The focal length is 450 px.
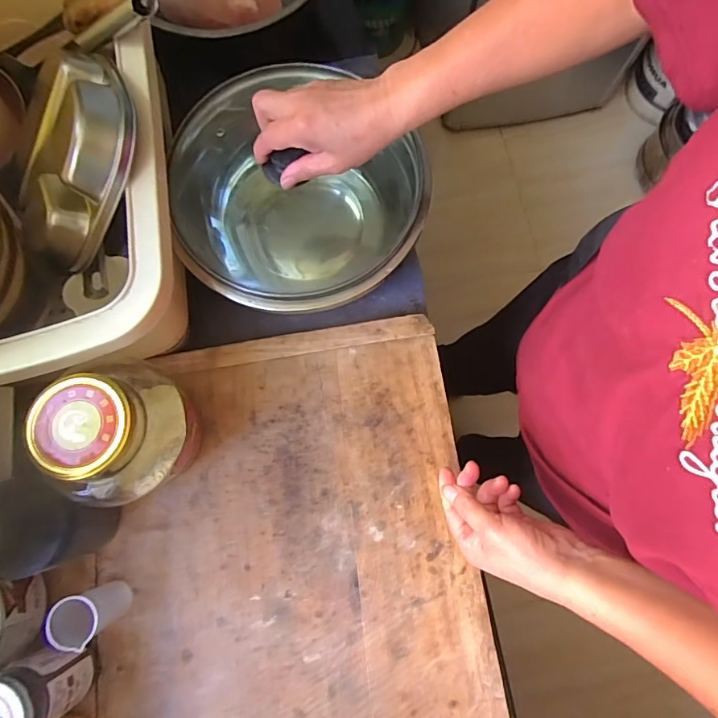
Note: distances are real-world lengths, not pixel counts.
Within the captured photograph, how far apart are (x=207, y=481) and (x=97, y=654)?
0.625ft

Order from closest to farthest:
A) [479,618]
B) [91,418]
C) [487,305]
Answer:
[91,418], [479,618], [487,305]

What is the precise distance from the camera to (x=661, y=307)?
0.215 meters

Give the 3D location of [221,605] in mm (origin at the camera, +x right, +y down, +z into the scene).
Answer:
(-138, 248, 456)

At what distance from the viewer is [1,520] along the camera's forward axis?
37.9cm

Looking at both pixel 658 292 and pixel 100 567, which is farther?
pixel 100 567

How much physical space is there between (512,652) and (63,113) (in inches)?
48.28

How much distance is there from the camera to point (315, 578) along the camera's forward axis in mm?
461

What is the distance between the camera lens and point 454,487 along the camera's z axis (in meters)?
0.393

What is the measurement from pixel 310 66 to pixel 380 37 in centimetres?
128.0

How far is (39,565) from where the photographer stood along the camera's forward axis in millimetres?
384

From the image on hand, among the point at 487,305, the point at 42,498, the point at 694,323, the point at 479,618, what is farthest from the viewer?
the point at 487,305

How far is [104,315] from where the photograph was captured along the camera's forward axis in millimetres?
370

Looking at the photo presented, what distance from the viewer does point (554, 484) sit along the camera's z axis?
16.68 inches

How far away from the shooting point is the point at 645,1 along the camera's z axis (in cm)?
25.9

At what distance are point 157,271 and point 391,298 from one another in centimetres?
26.9

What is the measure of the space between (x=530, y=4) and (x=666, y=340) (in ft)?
0.840

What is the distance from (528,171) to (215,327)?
1322mm

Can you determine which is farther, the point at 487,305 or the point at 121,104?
the point at 487,305

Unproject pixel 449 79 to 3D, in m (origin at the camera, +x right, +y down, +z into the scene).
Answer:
(0.069, -0.212, 0.345)

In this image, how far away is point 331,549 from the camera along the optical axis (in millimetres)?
468

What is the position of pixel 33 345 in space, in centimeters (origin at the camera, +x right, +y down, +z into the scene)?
(-26.1, -1.1, 36.4)

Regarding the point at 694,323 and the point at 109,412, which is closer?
the point at 694,323
